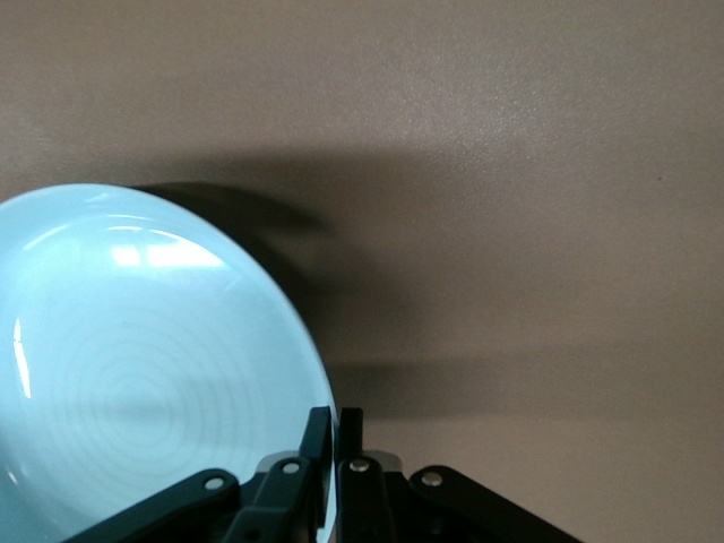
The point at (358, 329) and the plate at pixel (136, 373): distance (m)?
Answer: Around 0.089 m, point to point.
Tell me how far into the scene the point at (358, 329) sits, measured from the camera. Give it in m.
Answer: Roughly 0.180 m.
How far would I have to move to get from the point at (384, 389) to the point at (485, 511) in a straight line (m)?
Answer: Roughly 0.092 m.
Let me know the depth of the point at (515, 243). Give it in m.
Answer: It's about 0.168 m away.
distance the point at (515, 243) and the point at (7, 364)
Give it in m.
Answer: Just about 0.208 m.
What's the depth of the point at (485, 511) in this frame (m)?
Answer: I'd say 0.096 m.
